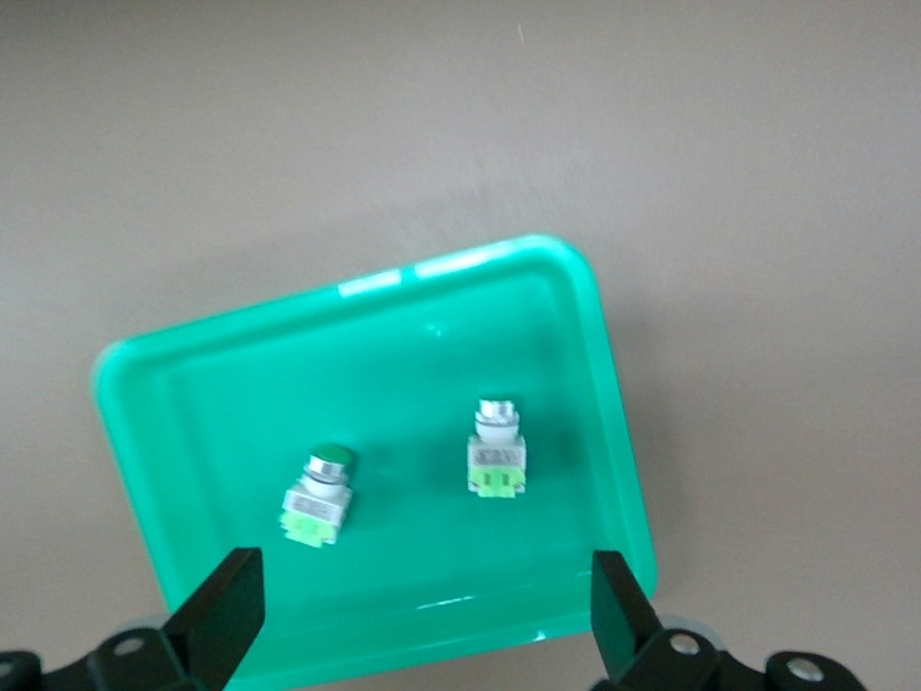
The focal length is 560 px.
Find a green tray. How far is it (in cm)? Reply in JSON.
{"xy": [376, 366], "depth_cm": 38.1}
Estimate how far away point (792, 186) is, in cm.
34.8
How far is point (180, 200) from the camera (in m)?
0.367
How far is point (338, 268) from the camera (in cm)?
37.0
